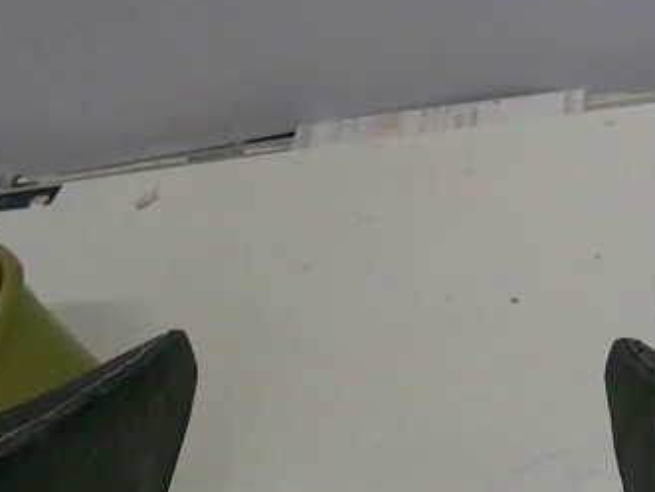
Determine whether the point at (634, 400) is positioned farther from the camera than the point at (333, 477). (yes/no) no
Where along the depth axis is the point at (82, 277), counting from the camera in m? 0.853
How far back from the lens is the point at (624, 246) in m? 0.580
